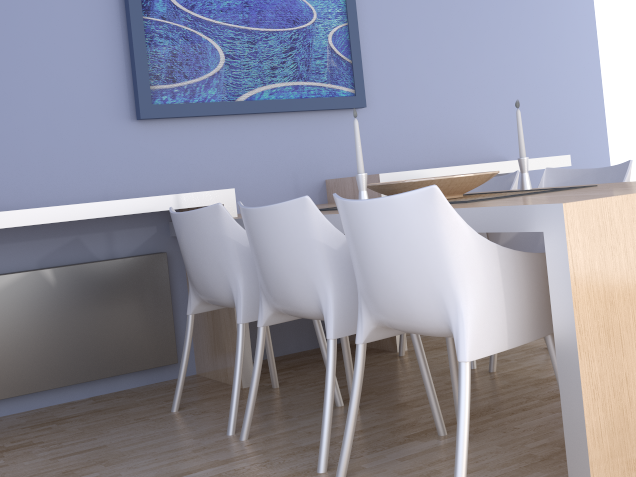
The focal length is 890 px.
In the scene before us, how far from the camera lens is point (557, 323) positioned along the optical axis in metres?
2.17

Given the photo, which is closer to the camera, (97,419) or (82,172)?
(97,419)

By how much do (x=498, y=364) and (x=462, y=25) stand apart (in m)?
2.18

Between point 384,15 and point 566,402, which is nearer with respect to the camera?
point 566,402

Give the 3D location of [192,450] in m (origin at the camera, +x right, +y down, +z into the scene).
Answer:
(-0.41, 0.69, 2.92)

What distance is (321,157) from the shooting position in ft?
14.8

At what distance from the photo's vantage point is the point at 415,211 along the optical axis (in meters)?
2.15

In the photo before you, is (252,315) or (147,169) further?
(147,169)

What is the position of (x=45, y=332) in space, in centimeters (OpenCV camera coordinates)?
(-114, 39, 369)

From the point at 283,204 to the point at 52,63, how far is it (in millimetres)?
1680

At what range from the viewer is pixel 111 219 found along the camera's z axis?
392 cm

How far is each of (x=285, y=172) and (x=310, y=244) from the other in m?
1.82

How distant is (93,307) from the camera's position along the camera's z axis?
3.80m

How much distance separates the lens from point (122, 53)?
3949 mm

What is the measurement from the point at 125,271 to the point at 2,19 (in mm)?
1194

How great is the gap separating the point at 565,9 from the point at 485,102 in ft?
3.06

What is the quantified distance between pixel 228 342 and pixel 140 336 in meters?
0.41

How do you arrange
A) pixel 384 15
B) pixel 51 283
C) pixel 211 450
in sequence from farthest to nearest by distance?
pixel 384 15
pixel 51 283
pixel 211 450

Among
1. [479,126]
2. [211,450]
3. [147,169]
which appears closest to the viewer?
[211,450]

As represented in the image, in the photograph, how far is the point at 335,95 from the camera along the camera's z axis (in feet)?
14.7

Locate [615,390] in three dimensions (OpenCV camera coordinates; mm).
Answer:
(718, 366, 2193)

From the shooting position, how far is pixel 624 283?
7.27ft

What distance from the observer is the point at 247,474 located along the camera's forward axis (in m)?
2.63
